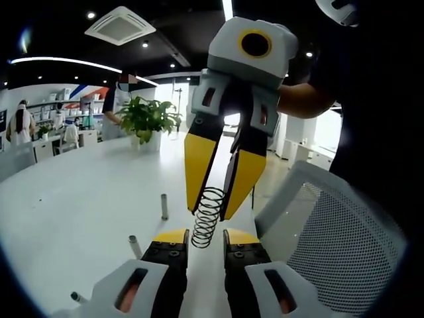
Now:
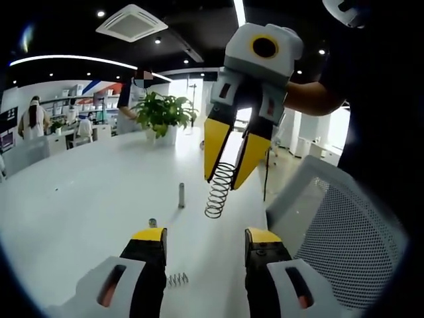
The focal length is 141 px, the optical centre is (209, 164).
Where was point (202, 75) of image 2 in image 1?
[188, 79]
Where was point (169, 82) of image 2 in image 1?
[155, 86]
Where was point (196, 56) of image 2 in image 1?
[183, 60]
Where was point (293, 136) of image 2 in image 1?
[279, 139]
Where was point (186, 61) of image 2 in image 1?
[172, 66]
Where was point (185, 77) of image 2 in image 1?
[171, 81]
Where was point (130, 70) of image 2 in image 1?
[115, 74]
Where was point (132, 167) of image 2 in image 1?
[115, 175]
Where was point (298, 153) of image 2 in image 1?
[285, 155]
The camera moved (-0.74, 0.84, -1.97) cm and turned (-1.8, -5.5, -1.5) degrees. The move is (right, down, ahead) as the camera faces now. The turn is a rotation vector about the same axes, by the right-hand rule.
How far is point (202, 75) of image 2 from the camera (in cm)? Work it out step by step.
In image 1: (188, 79)
Lens distortion: too large to triangulate
Depth ≈ 478.7 cm
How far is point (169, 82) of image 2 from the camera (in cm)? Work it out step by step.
In image 1: (155, 86)
Lens distortion: too large to triangulate
Depth ≈ 509.1 cm
